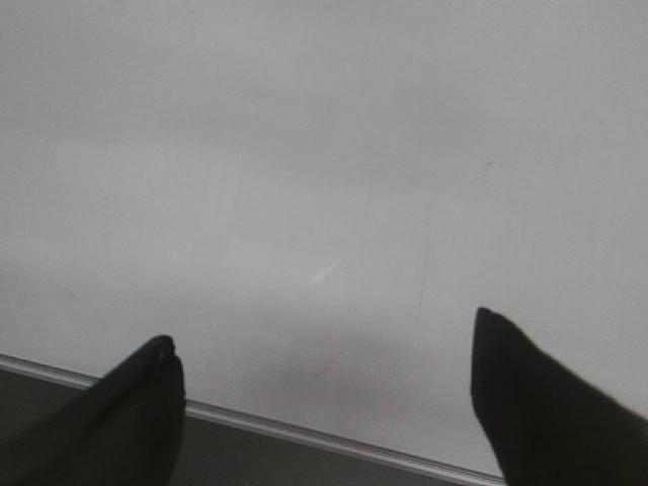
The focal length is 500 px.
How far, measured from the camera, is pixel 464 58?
0.815 ft

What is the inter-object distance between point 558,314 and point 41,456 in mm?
301

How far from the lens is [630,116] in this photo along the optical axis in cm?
24.7

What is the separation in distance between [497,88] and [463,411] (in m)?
0.227

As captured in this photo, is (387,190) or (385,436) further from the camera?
(385,436)

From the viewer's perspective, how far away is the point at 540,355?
0.318ft

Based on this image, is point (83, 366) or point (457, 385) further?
point (83, 366)

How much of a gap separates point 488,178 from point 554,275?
7.4 cm

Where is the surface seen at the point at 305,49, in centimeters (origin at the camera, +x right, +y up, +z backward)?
(-0.8, 9.5, -26.1)

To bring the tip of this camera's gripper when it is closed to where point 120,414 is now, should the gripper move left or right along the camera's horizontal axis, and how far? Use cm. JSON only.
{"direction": "left", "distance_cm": 3.6}

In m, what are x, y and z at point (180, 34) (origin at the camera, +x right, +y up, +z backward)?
(-0.076, 0.106, -0.271)

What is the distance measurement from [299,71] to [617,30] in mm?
152

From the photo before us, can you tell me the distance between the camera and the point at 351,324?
34.1cm

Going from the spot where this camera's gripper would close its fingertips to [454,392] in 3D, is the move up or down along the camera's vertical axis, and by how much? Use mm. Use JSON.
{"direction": "down", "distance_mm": 81}

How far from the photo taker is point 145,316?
376 mm

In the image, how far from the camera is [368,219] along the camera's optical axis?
30.0 centimetres

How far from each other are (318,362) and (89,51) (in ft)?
0.817

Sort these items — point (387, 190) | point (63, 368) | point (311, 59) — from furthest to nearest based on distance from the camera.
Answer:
point (63, 368) → point (387, 190) → point (311, 59)

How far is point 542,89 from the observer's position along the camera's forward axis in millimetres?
249

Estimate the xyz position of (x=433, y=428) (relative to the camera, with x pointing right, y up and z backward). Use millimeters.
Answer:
(84, -146, -372)

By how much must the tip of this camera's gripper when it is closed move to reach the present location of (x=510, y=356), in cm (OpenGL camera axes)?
(3.3, 0.8, 2.0)

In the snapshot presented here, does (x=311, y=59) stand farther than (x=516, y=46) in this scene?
Yes

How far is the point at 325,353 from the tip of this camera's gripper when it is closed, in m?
0.248

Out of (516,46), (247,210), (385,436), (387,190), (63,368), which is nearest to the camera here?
(516,46)

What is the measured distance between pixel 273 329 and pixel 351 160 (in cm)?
14.1

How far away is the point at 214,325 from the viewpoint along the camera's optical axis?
366 millimetres

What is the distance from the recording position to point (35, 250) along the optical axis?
366mm
